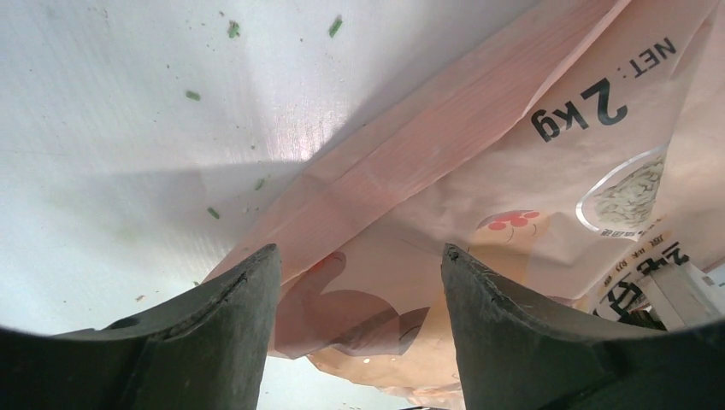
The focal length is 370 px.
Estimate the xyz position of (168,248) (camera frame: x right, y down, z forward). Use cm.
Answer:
(-10.1, 2.2, 18.8)

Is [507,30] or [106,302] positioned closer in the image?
[507,30]

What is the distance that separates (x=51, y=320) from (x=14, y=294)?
0.029 m

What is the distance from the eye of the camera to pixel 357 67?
138 millimetres

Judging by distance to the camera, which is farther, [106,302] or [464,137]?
[106,302]

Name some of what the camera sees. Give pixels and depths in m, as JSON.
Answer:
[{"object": "peach-pink printed bag", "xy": [479, 153], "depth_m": 0.148}]

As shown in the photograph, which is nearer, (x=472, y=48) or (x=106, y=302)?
(x=472, y=48)

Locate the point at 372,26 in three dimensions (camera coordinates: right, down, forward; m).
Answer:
(0.003, -0.064, 0.129)

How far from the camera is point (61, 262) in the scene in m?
0.183

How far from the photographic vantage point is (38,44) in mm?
117

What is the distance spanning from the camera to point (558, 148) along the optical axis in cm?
14.6

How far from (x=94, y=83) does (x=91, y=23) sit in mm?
21

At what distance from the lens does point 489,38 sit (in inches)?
5.40

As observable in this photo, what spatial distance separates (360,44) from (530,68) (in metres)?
0.061

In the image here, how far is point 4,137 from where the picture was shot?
0.136m

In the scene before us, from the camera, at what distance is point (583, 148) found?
146mm

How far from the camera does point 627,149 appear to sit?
0.145 meters

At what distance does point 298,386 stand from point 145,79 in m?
0.296
